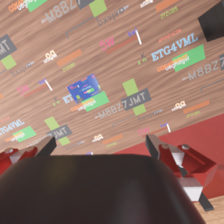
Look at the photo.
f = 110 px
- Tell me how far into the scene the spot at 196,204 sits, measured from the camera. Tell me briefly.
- From the viewpoint of this photo, the spot at 196,204 is 1675 mm away.
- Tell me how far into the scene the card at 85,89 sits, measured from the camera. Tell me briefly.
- From the viewpoint of this photo, the card at 85,89 is 301 mm away.
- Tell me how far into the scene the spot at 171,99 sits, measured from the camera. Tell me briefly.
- From the viewpoint of this photo, the spot at 171,99 is 305 mm away.
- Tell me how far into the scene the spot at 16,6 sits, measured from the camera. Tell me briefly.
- From the viewpoint of this photo, the spot at 16,6 is 244 mm away.
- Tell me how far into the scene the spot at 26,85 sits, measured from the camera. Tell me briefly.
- From the viewpoint of this photo, the spot at 26,85 is 302 mm away.
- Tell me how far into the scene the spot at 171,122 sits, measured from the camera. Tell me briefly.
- From the viewpoint of this photo, the spot at 171,122 is 329 mm away.
